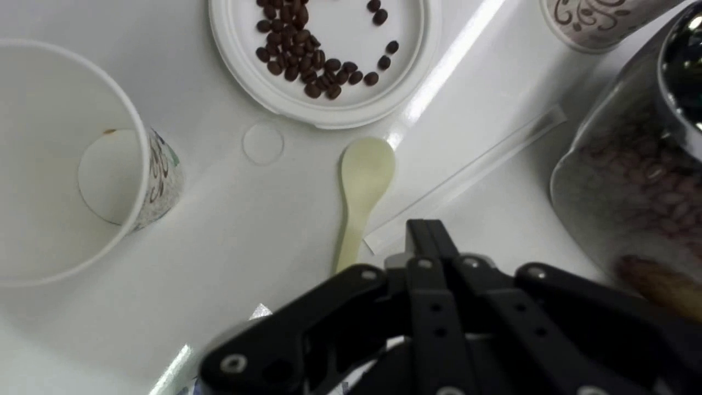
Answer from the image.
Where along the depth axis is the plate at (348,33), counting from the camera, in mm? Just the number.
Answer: 274
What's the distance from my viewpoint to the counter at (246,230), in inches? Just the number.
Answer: 10.5
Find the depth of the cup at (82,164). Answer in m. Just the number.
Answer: 0.241
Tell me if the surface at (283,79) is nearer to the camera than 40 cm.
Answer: yep
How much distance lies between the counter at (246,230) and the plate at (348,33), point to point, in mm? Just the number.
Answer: 150
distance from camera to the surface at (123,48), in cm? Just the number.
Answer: 25.3
